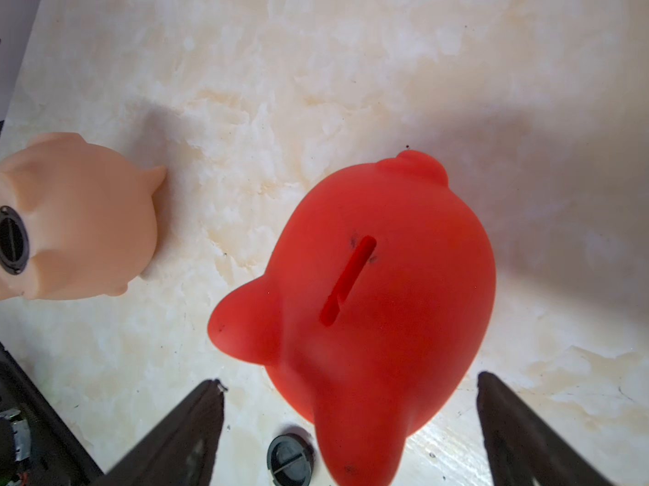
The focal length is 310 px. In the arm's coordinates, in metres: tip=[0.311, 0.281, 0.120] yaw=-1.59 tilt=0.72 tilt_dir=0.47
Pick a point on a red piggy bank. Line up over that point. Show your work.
Red piggy bank: pixel (376, 298)
Going straight down, the gripper lands at: (415, 334)
Offset right in the image ≈ 0.008 m (measured in the arm's xy plane; from this camera angle, the point appears left of the landing spot)
Offset up in the image ≈ 0.027 m
Image right, in the arm's axes = (cos(yaw), sin(yaw)) = (cos(-1.59), sin(-1.59)) = (-0.019, -1.000)
Image up, in the arm's axes = (-sin(yaw), cos(yaw)) = (1.000, -0.019)
Move = offset right × image right + offset up × image up = 0.008 × (-0.019, -1.000) + 0.027 × (1.000, -0.019) = (0.027, -0.009) m
New position = tip + move = (0.311, 0.281) + (0.027, -0.009) = (0.338, 0.272) m
Length of the move = √(0.027² + (-0.009)²) = 0.028 m
Already lined up (within 0.02 m)? 0.028 ≥ 0.02, so no
